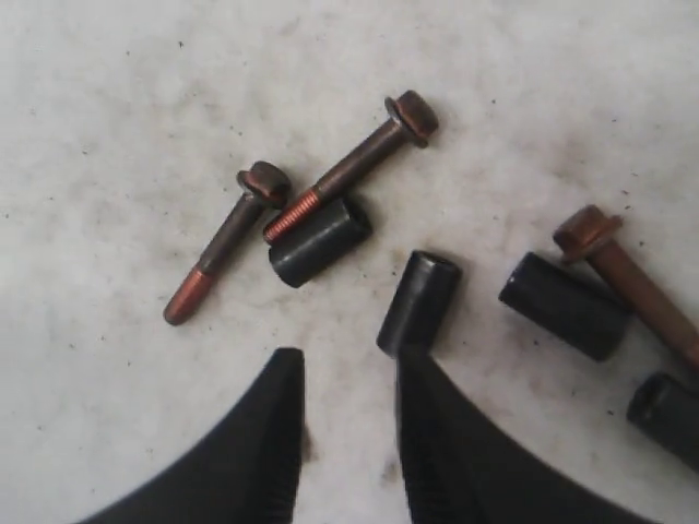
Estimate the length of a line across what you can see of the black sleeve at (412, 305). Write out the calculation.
Actual size ≈ 1.7 cm
Endpoints: (393, 297), (443, 318)
Size in the image = √((443 - 393)² + (318 - 297)²) = 54 px
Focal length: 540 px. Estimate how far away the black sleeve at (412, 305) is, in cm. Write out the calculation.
Depth = focal length · actual size / size in the image = 540 · 1.7 / 54 = 17.0 cm
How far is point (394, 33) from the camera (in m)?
0.183
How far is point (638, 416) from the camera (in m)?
0.151
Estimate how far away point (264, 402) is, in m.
0.091
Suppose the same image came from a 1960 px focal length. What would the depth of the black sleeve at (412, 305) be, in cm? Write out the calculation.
Depth = focal length · actual size / size in the image = 1960 · 1.7 / 54 = 61.7 cm
